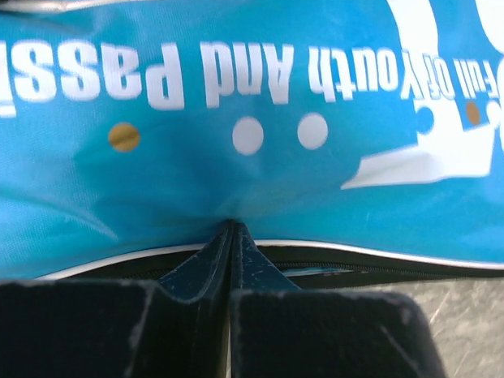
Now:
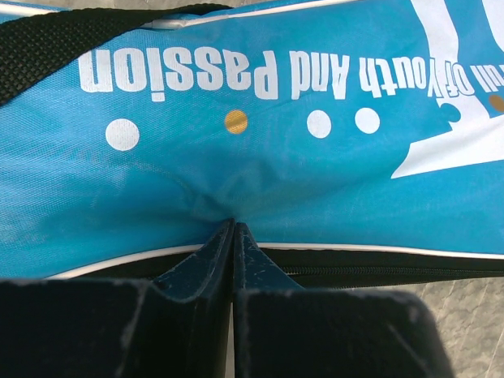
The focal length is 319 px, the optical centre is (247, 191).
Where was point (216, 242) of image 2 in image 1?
on the gripper
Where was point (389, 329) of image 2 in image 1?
on the gripper
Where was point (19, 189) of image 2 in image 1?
out of view
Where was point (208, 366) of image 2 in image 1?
on the gripper
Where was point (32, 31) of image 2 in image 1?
out of view
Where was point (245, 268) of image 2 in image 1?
on the gripper
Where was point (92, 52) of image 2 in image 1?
out of view
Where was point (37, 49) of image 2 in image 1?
out of view
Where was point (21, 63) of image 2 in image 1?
out of view
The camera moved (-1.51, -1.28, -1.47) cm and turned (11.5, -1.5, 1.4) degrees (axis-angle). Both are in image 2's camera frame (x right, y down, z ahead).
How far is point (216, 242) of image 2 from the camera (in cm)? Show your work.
Match in image 1: it moves with the camera, so can't triangulate
Estimated depth ≈ 11.3 cm
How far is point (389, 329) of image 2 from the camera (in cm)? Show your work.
Match in image 1: it moves with the camera, so can't triangulate
Estimated depth ≈ 3.1 cm
